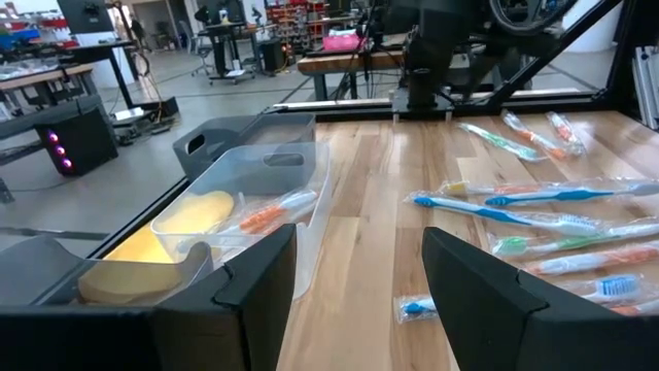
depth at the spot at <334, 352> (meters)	0.254
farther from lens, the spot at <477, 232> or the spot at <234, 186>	spot at <234, 186>
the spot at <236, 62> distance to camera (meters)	4.780
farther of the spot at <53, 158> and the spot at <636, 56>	spot at <53, 158>
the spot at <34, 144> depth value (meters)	2.991
